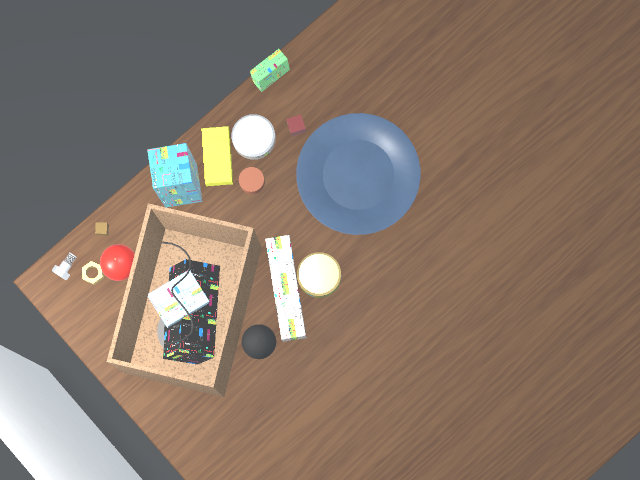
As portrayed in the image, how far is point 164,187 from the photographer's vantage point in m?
3.32

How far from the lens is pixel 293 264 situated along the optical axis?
3430 millimetres

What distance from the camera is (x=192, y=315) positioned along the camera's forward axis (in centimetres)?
333.9

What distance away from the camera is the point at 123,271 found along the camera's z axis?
3.42 m

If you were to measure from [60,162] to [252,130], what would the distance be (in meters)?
1.14

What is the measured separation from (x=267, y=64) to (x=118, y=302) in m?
0.55

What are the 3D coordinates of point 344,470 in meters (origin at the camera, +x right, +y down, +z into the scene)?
(0.047, 0.439, 3.400)

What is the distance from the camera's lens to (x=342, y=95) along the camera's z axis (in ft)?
11.56

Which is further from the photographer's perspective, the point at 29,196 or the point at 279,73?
the point at 29,196

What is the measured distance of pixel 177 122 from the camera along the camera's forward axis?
4.50 metres

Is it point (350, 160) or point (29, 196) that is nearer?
point (350, 160)

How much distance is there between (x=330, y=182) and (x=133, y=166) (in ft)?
3.64

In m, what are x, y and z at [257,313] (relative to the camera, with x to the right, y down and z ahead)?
(-0.121, 0.142, 3.457)

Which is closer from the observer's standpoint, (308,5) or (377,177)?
(377,177)

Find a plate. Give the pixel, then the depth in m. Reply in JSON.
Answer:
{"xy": [358, 174], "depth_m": 3.492}

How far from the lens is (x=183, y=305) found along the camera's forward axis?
3315 mm

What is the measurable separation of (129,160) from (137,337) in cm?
111.2

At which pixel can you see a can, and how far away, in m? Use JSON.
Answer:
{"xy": [253, 136], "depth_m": 3.480}

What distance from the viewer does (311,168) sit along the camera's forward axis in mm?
3490
